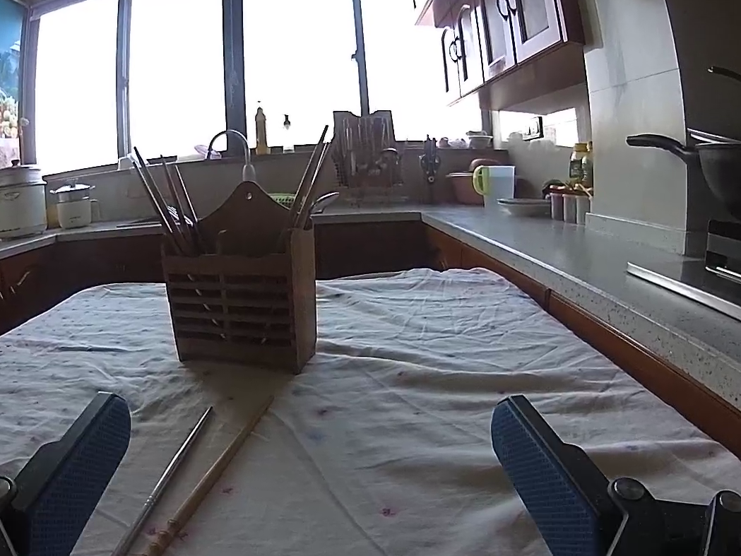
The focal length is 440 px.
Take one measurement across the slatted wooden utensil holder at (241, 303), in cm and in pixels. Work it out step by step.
True size ≈ 17.9 cm
Opposite edges: (236, 188), (241, 364)
Size in pixels = sqrt((241 - 236)^2 + (364 - 188)^2) = 176 px
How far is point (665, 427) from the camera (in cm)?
21.8
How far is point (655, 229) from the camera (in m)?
0.589
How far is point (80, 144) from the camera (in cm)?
206.0
